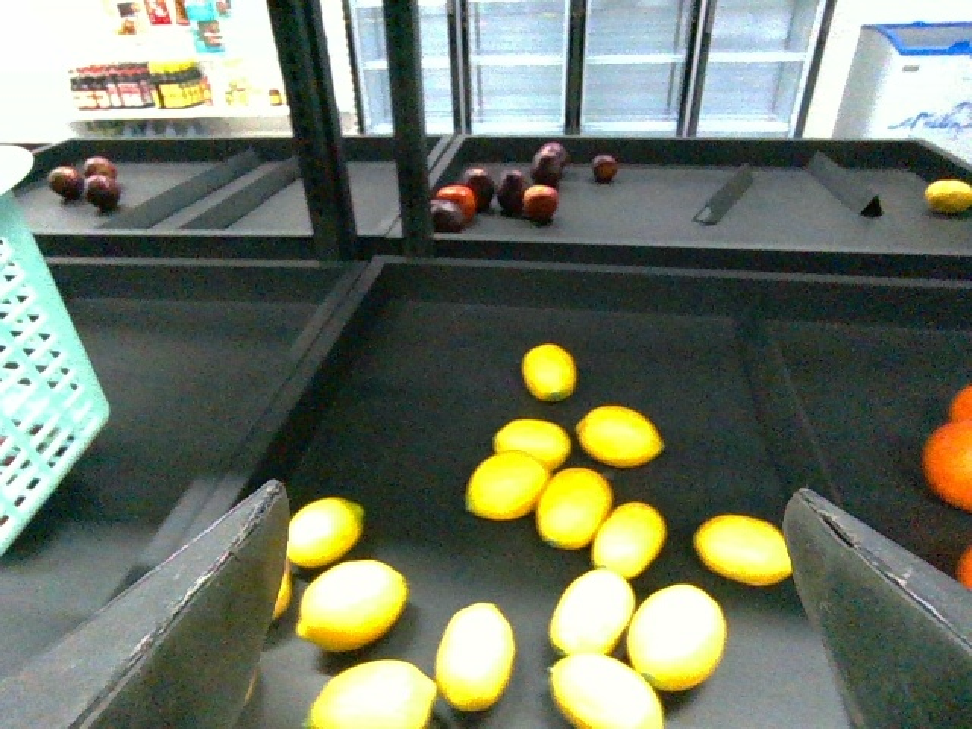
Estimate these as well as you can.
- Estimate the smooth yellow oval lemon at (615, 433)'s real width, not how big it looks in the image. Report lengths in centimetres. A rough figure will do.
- 8 cm
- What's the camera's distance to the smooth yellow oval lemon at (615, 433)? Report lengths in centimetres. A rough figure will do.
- 65 cm
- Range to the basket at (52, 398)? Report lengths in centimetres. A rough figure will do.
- 46 cm
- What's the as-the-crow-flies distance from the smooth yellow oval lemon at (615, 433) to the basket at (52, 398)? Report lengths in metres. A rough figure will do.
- 0.51 m
